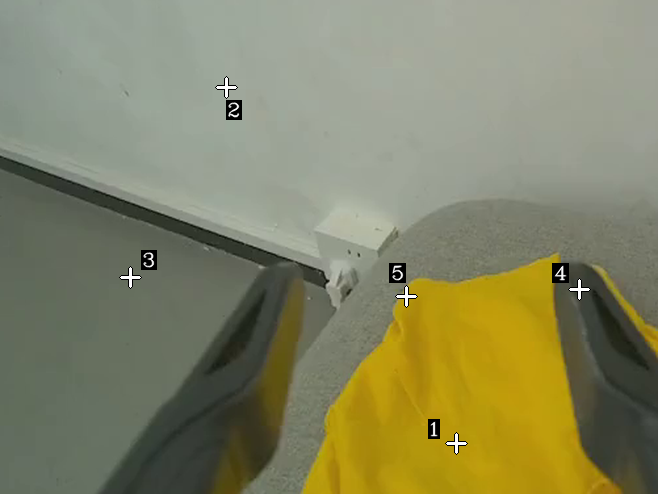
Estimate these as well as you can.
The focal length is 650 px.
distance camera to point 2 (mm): 763
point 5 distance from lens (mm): 380
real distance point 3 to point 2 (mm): 378
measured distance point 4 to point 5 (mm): 287
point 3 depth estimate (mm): 1016
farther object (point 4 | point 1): point 1
